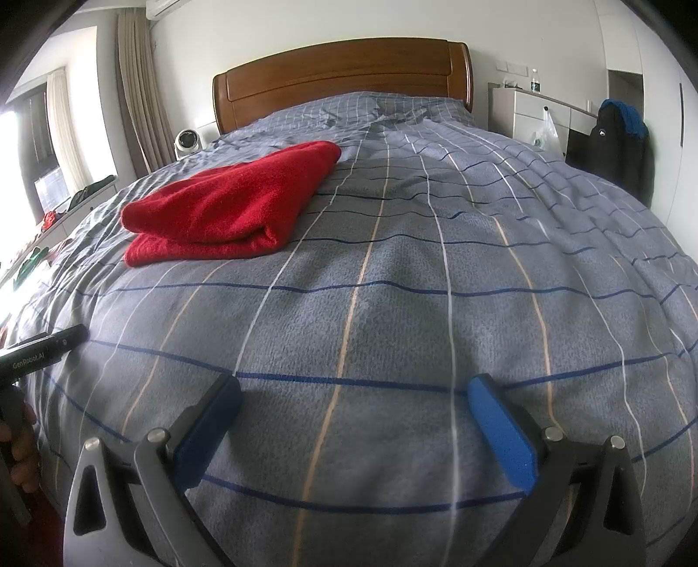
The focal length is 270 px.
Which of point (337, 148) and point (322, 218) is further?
point (337, 148)

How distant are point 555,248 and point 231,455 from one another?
0.713ft

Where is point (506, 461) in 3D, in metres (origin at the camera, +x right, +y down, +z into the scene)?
(0.047, 0.050, 0.061)

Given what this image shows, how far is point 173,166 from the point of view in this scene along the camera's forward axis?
0.774 metres

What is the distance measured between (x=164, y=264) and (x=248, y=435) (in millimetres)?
162

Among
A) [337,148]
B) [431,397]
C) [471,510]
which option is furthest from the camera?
[337,148]

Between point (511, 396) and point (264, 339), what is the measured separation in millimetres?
107

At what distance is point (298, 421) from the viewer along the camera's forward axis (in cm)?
8.7

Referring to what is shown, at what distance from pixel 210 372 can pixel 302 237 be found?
0.354 ft

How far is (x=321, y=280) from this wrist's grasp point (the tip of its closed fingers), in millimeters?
52

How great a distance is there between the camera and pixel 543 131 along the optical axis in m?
0.971

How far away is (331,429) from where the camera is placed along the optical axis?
0.085 m

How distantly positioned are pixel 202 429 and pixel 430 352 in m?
0.089

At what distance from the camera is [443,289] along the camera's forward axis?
0.130m

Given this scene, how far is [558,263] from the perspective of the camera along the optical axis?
0.441ft

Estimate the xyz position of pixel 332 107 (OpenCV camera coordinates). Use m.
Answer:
(-0.106, -0.965, 1.096)

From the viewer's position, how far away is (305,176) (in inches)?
7.97

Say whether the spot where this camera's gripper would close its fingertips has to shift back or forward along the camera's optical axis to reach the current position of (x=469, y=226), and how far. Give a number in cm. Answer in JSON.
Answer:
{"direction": "forward", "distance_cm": 5.2}

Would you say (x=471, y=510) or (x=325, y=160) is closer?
(x=471, y=510)

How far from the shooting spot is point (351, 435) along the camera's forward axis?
8.3 centimetres

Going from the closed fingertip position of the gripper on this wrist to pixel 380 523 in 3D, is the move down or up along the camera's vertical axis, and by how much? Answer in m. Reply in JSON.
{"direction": "down", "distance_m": 0.031}

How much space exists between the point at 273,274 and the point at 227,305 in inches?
1.25

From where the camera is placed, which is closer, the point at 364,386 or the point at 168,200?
the point at 364,386

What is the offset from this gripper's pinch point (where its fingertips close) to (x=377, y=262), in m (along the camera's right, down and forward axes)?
(0.012, -0.057, 0.019)

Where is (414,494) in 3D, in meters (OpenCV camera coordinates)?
(0.019, 0.061, 0.066)

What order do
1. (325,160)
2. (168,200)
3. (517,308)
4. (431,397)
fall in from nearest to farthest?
(431,397) → (517,308) → (168,200) → (325,160)

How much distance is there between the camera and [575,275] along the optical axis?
0.410ft
